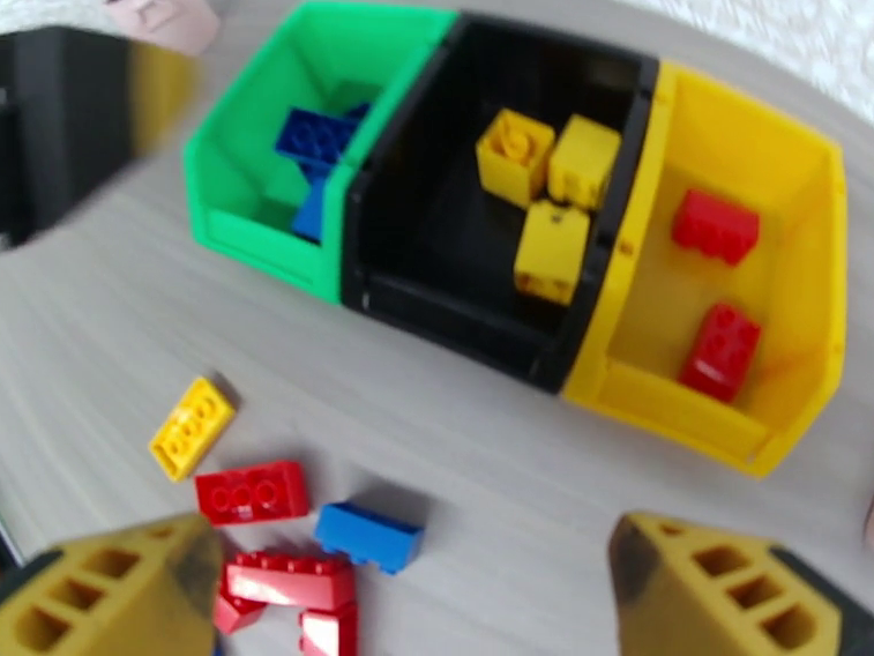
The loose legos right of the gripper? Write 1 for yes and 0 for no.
0
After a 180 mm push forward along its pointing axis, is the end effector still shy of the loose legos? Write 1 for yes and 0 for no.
0
